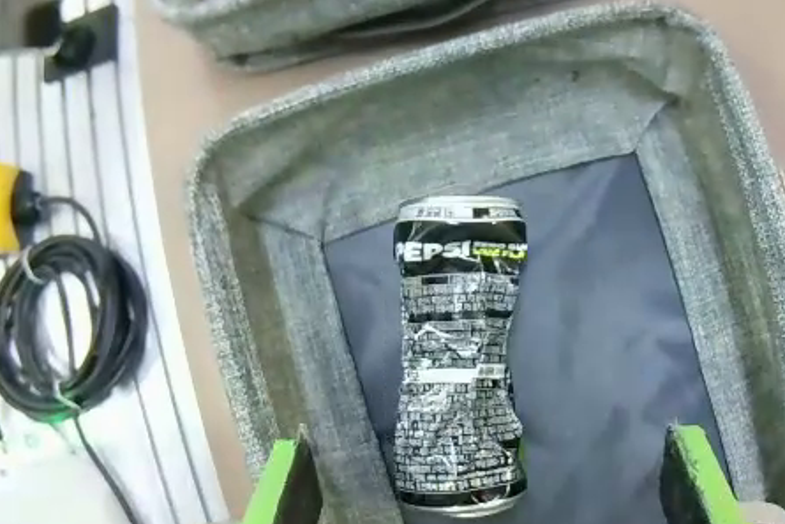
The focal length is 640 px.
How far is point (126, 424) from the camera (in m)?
0.445
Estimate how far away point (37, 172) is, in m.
0.466
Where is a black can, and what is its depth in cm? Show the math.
Location: (461, 246)
Endpoints: (460, 196), (460, 516)
Apparent size = 516 − 196 = 320 px
Actual size ≈ 13.3 cm
Distance from the camera = focal length × actual size / apparent size = 640 × 13.3 / 320 = 26.6 cm
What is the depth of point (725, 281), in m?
0.286
